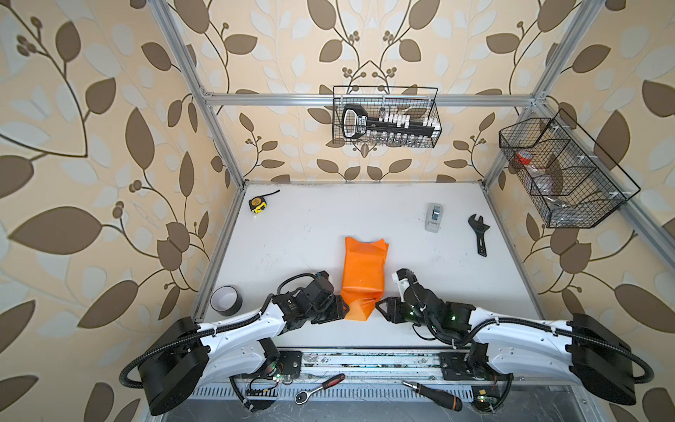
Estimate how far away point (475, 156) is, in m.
1.141
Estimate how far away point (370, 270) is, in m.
0.873
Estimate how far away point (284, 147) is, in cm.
111.7
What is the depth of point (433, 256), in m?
0.988
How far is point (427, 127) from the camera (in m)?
0.837
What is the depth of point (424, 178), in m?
1.242
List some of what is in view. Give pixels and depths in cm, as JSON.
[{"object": "back wire basket", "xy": [362, 116], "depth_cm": 83.2}, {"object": "side wire basket", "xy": [555, 161], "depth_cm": 81.6}, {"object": "socket set rail", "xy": [356, 124], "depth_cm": 86.1}, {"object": "red capped plastic bottle", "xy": [524, 157], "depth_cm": 89.0}, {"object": "black orange screwdriver", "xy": [447, 401], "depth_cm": 68.1}, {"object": "yellow tape measure", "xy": [256, 204], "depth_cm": 110.3}]
